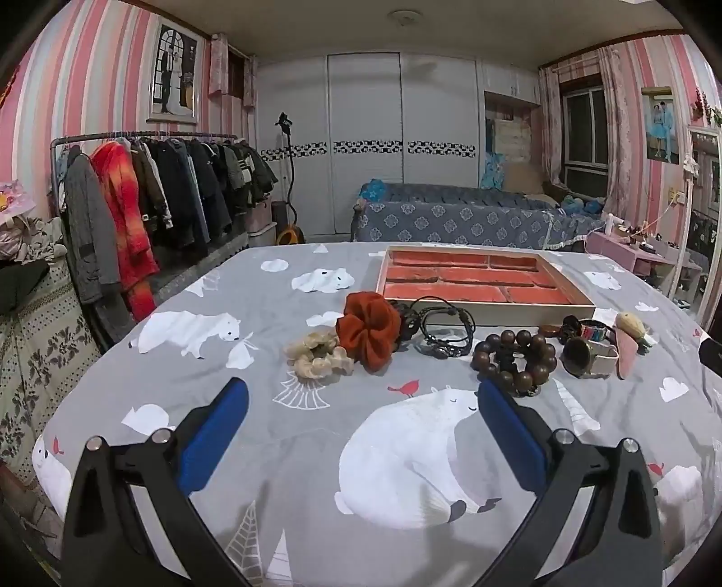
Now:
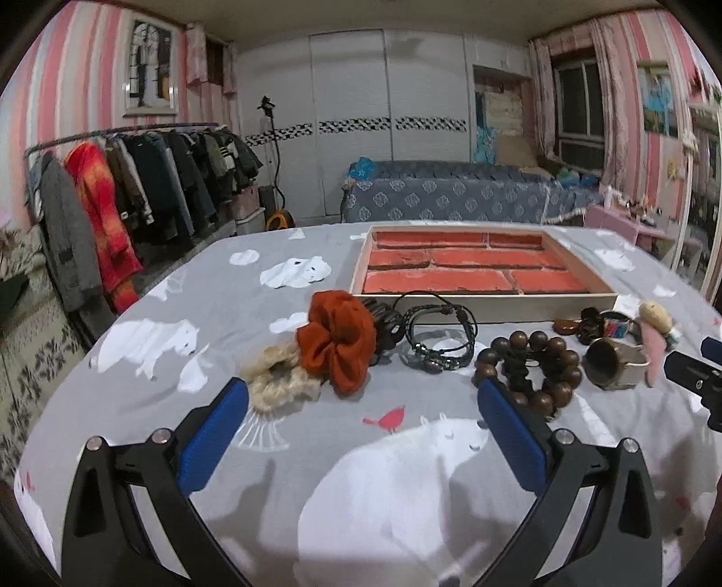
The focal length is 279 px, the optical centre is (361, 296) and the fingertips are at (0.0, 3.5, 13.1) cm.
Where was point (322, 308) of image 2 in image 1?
[358, 304]
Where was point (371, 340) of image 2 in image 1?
[397, 327]
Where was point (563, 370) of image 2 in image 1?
[542, 357]
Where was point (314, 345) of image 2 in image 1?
[351, 330]
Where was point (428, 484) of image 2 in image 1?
[438, 432]
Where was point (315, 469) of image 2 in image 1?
[351, 421]
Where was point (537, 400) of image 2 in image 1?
[520, 377]
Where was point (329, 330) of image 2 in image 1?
[363, 320]
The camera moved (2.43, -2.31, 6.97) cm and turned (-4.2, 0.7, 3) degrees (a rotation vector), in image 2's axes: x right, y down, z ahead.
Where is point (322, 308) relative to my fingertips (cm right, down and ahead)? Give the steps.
Same point in image 1: (358, 304)
Lens distortion: small
Corrected for the turn = (358, 304) rotated by (4.2, -0.7, -3) degrees = (354, 284)
Parallax in x = 354 - 322 = 32 px
Pixels from centre = 354 - 361 = -7 px
Depth = (focal length * move right - pixels from centre * move ahead) / parallax = (279 * 2.43 - (-7) * 6.97) / 32 = (677.97 - (-48.79)) / 32 = 726.76 / 32 = 22.7 cm
Right of the camera = (x - centre x) * depth / focal length = (322 - 361) * 22.7 / 279 = -3.2 cm
Down from the camera = (y - centre y) * depth / focal length = (308 - 296) * 22.7 / 279 = 1.0 cm
Offset = (right, down, depth) - fingertips = (-3.2, 1.0, 22.7) - (0.0, 3.5, 13.1) = (-3.2, -2.5, 9.6) cm
Between the fingers? no
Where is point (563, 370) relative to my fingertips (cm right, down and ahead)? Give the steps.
Same point in image 1: (542, 357)
Lens distortion: too large to triangulate
Depth by eye: about 17.2 cm
Right of the camera: about 16.0 cm
Down from the camera: about 5.8 cm
Offset = (right, down, depth) - fingertips = (16.0, 5.8, 17.2) - (0.0, 3.5, 13.1) = (16.0, 2.3, 4.1) cm
Between the fingers? no
